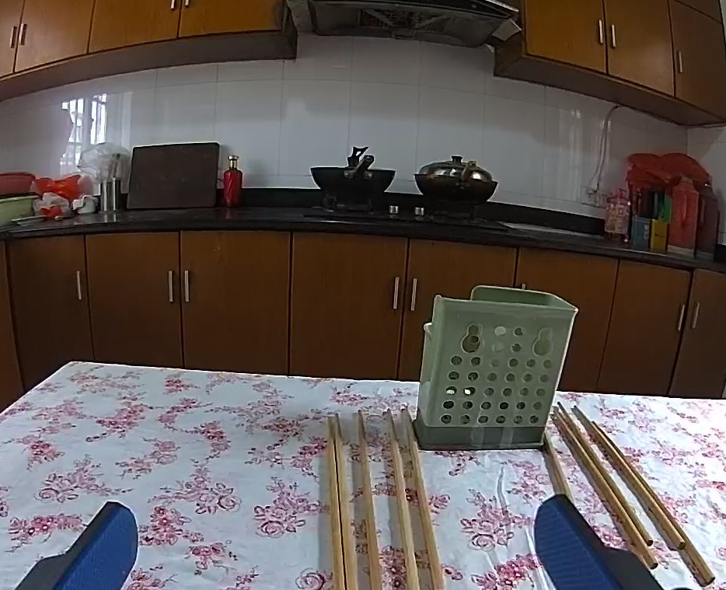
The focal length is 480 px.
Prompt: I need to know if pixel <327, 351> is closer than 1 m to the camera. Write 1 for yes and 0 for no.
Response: 0

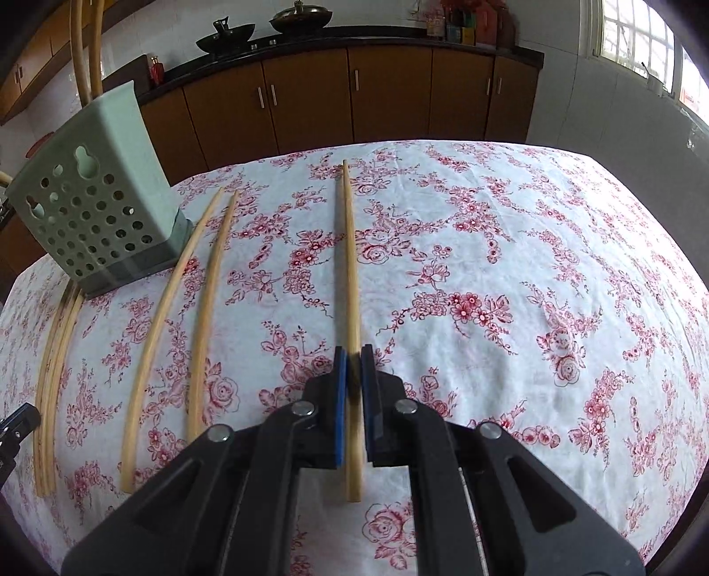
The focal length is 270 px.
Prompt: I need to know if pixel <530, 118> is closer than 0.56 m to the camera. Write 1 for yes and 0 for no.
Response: 0

